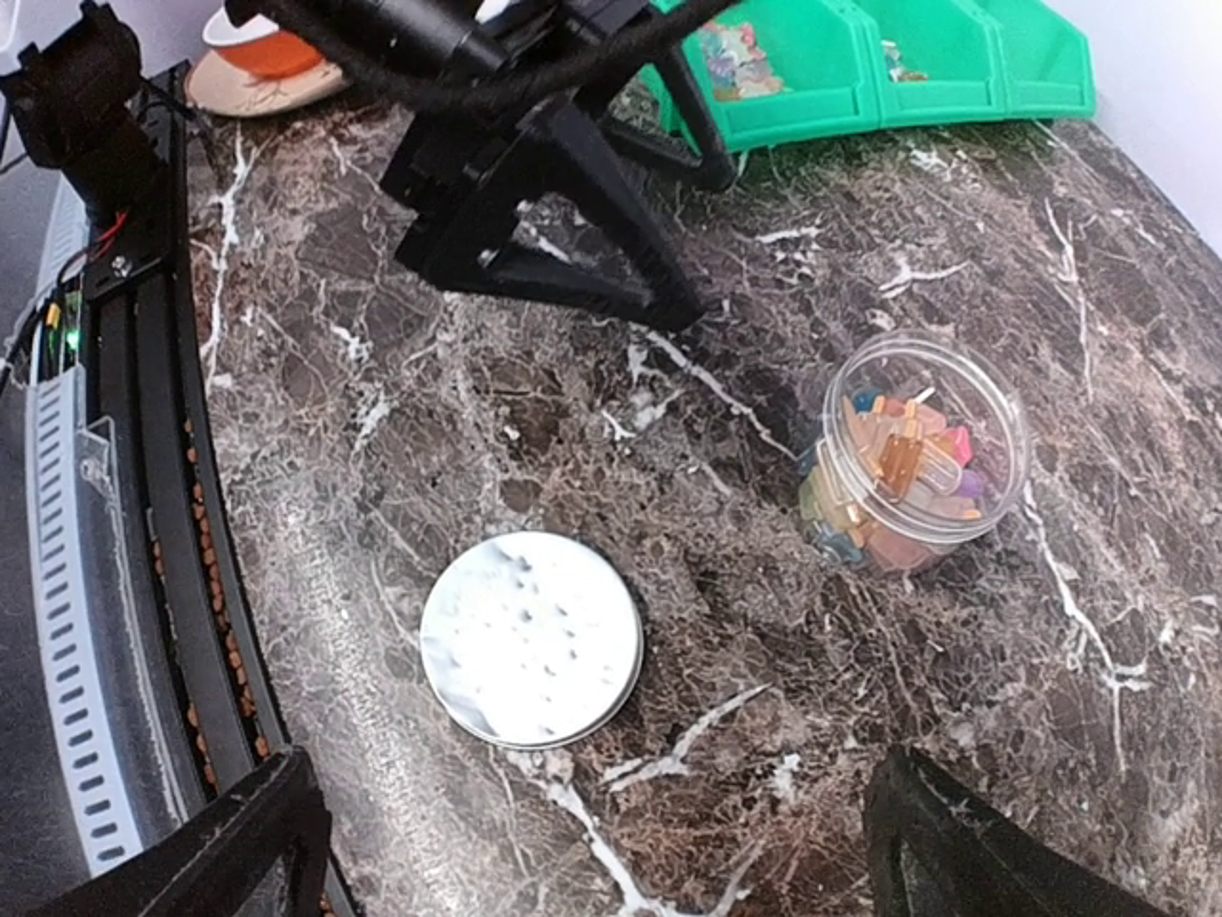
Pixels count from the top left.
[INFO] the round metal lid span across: 8.1 centimetres
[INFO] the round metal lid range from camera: 23.6 centimetres
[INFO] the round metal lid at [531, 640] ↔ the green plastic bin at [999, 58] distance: 46.9 centimetres
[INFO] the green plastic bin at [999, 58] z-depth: 33.3 centimetres
